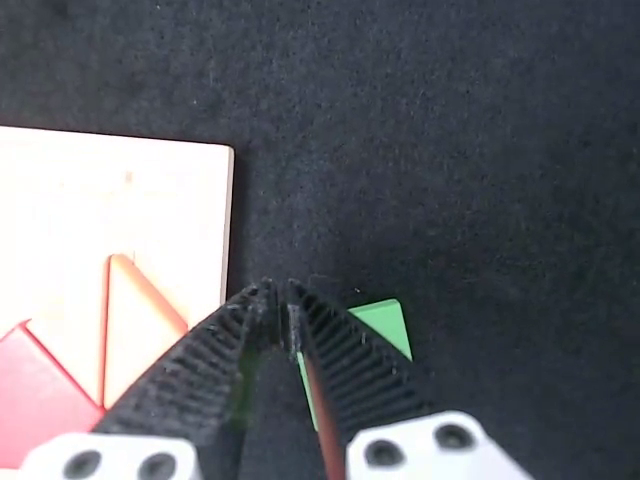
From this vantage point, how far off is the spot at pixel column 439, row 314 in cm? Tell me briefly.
In camera coordinates, the spot at pixel column 439, row 314 has a depth of 15.5 cm.
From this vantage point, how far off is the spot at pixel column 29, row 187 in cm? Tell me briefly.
In camera coordinates, the spot at pixel column 29, row 187 has a depth of 14.9 cm.
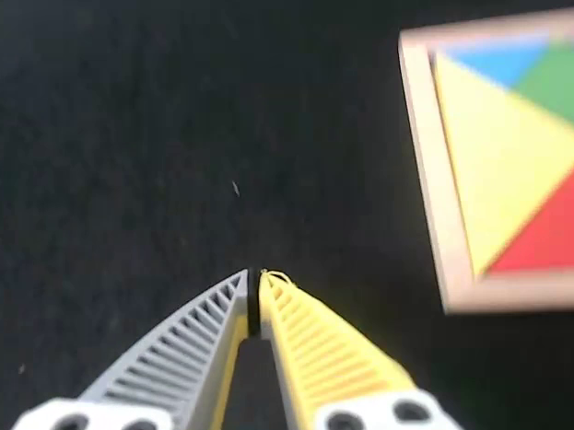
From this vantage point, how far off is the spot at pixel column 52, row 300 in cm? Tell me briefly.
In camera coordinates, the spot at pixel column 52, row 300 has a depth of 17.3 cm.
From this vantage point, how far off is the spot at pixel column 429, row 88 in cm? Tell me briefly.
In camera coordinates, the spot at pixel column 429, row 88 has a depth of 17.8 cm.
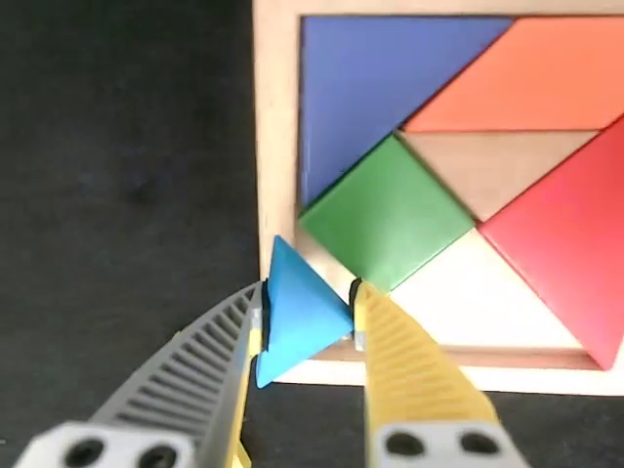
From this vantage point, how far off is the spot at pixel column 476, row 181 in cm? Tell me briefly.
In camera coordinates, the spot at pixel column 476, row 181 has a depth of 12.2 cm.
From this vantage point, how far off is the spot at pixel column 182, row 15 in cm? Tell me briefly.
In camera coordinates, the spot at pixel column 182, row 15 has a depth of 11.3 cm.
